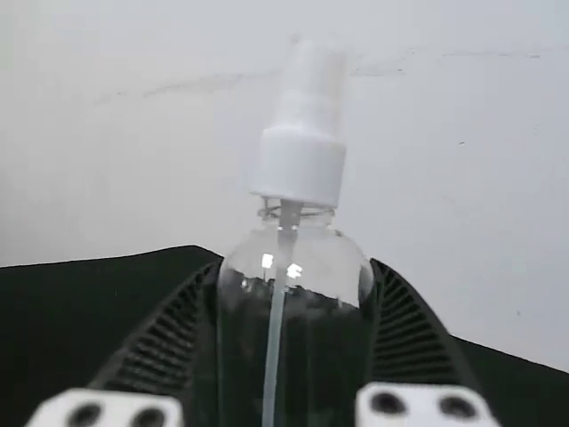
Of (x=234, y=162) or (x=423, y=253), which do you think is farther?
(x=234, y=162)

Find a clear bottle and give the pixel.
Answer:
(293, 303)

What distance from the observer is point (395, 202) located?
35.2 centimetres

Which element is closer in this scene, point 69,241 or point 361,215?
point 361,215

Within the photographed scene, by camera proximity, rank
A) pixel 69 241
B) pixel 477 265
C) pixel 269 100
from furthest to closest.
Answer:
pixel 69 241
pixel 269 100
pixel 477 265

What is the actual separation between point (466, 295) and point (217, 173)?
28.5cm

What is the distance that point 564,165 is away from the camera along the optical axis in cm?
28.6

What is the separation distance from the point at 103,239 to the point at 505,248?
506mm

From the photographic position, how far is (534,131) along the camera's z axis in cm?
29.6

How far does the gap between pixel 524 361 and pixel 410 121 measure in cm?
19.8

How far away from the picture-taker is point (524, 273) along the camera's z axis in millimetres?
297

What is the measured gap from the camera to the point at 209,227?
0.473m

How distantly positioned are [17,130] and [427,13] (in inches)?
26.05

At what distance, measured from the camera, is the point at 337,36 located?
379 mm

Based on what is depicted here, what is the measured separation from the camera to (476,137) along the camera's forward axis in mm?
318

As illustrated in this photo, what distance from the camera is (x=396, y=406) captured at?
0.075 m

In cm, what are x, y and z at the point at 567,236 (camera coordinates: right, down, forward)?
(20.2, 1.9, 28.3)

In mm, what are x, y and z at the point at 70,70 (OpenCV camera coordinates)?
(-304, -202, 591)
